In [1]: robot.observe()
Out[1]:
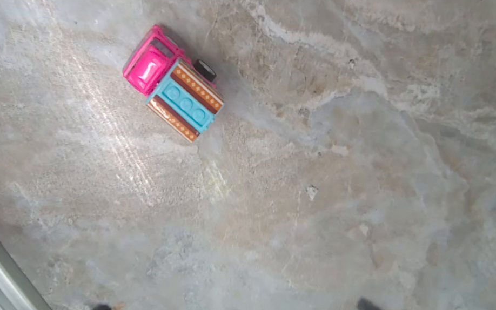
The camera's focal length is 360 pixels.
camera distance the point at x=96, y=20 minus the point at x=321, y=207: -2 inches
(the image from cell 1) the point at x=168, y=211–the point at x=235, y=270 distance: 2 inches
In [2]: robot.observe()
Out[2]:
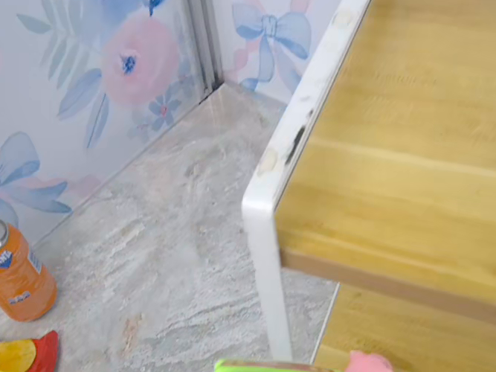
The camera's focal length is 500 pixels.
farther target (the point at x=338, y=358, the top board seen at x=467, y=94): the point at x=338, y=358
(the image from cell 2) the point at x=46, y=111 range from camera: 27 inches
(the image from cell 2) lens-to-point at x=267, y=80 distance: 33 inches
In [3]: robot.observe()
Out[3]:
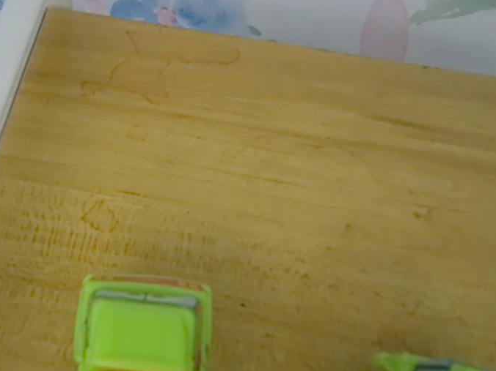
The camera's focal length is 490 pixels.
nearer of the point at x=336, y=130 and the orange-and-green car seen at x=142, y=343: the orange-and-green car seen at x=142, y=343
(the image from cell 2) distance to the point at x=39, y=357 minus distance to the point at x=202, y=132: -10 inches
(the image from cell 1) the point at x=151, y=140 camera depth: 8 inches
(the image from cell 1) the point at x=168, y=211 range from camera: 9 inches
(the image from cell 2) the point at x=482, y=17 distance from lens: 11 inches
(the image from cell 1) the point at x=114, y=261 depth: 9 inches
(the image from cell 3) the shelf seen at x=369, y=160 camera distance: 7 inches
